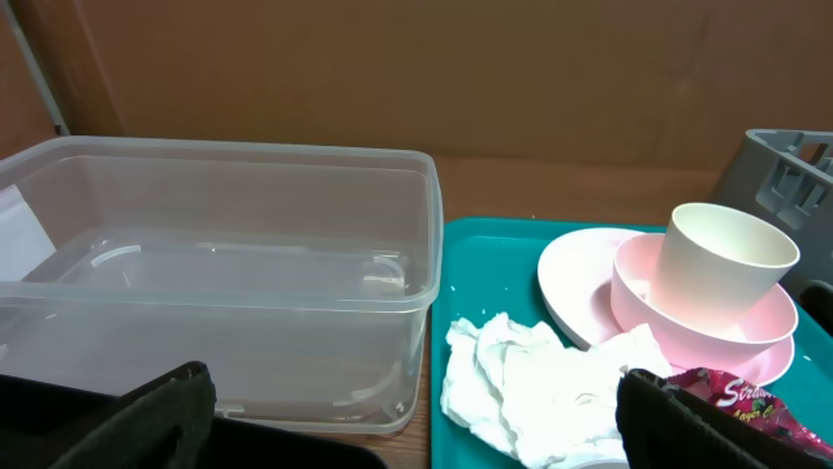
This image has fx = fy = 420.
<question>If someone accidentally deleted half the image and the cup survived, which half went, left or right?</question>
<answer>left</answer>
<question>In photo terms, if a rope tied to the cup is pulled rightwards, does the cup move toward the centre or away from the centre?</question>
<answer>away from the centre</answer>
